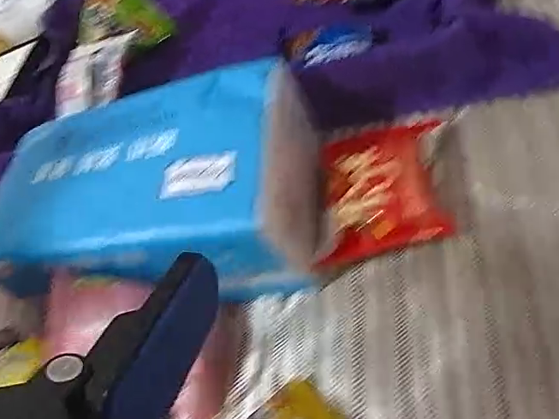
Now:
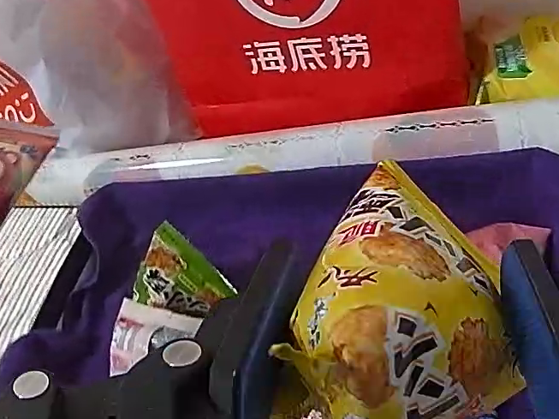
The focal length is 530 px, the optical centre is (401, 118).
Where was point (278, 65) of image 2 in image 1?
out of view
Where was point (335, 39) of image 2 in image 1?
out of view
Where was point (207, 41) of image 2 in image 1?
out of view
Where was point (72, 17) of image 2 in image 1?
out of view
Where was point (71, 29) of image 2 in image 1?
out of view
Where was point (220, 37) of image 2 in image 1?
out of view
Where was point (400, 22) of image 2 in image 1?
out of view
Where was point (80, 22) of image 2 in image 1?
out of view
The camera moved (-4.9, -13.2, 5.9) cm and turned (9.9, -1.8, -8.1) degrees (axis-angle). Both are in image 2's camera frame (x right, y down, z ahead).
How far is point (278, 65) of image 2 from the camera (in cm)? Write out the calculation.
Same point in image 1: out of view, so can't triangulate
Depth ≈ 38.4 cm
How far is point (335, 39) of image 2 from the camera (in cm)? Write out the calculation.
Same point in image 1: out of view, so can't triangulate
Depth ≈ 36.4 cm
